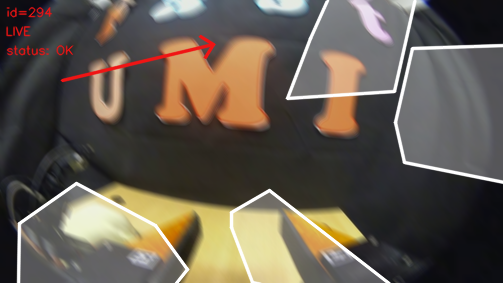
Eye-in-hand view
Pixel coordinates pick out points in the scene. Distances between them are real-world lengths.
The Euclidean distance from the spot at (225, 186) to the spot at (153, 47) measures twenty-four inches.
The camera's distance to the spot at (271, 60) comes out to seventeen inches.
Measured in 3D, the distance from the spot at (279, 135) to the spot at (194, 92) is eleven inches.
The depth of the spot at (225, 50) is seventeen inches.
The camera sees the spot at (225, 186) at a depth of twenty-three inches.
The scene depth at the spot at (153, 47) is seventeen inches.
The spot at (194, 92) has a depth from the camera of eighteen inches.
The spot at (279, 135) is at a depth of twenty inches.
